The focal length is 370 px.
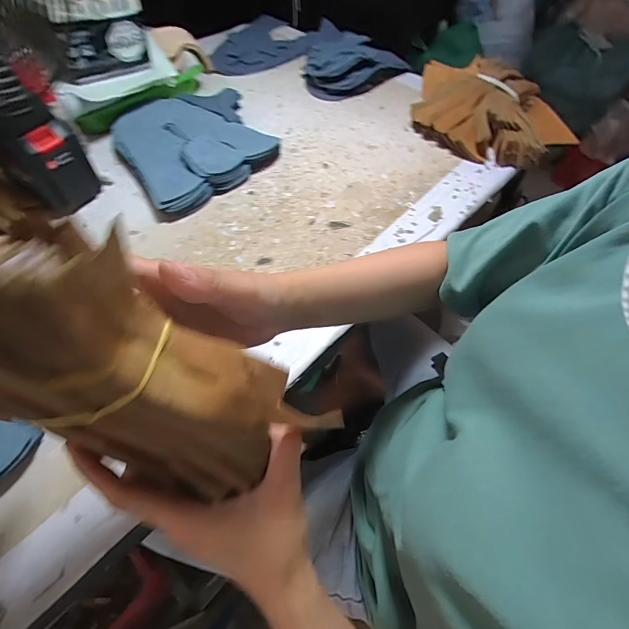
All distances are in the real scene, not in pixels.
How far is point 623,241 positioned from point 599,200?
4.7cm

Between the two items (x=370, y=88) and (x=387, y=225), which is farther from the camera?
(x=370, y=88)

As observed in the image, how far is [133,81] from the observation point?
23.67 inches

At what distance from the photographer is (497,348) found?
0.732 feet

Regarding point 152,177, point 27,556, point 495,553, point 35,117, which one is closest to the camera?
point 495,553

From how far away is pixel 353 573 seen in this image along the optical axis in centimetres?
43.4

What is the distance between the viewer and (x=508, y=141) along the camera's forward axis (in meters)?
0.528

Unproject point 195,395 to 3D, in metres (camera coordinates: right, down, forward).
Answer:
(-0.050, 0.034, 0.154)

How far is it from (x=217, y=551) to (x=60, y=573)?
0.560ft

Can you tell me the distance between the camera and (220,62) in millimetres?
727

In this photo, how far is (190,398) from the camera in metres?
0.153

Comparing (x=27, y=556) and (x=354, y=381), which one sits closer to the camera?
(x=27, y=556)

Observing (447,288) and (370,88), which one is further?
(370,88)

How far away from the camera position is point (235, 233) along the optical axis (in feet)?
1.580

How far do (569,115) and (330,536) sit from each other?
1.931 meters

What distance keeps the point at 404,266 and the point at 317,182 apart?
10.77 inches

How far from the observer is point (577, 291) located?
0.203m

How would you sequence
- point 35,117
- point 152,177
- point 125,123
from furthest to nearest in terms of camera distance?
point 125,123, point 152,177, point 35,117

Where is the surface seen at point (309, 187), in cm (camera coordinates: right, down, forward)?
(-0.7, -18.6, 53.7)

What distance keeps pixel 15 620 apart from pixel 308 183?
0.539m

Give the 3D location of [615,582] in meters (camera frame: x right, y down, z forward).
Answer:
(0.102, 0.091, 0.125)

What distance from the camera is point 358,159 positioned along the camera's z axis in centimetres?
56.6

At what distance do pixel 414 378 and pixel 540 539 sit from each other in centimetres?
43.1
